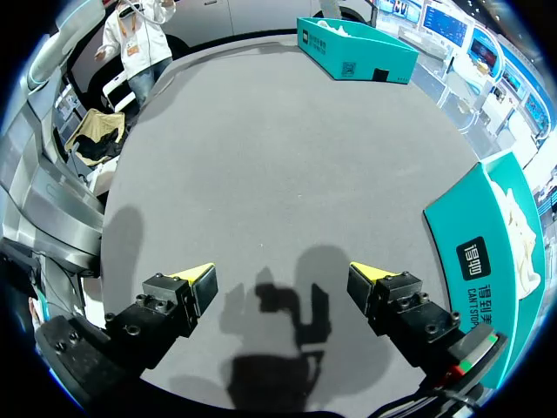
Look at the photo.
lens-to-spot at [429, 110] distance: 36.9 cm
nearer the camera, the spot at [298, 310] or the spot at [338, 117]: the spot at [298, 310]
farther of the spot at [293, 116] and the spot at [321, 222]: the spot at [293, 116]
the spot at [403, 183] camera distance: 26.6 cm
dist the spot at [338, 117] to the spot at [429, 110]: 34.0 cm
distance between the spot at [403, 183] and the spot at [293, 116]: 24.4 cm
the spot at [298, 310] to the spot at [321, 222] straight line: 12.0 cm
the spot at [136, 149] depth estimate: 34.2 cm
